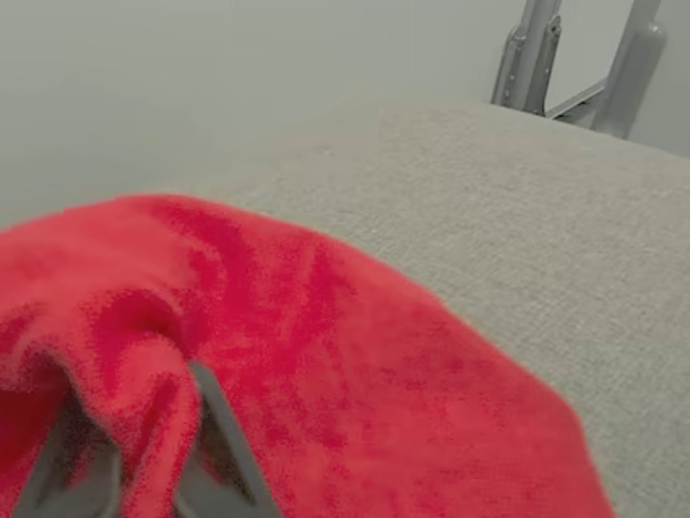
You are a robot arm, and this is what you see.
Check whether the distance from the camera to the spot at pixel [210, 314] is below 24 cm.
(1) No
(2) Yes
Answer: 2
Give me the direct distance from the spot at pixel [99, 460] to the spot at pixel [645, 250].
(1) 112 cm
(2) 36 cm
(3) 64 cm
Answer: 2
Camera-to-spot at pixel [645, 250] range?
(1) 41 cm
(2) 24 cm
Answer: 1
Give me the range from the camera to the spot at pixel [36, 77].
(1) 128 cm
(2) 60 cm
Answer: 2
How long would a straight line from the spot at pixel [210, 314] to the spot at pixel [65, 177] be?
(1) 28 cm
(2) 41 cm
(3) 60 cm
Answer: 3
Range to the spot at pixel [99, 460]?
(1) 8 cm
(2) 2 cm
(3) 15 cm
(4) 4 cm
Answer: 1
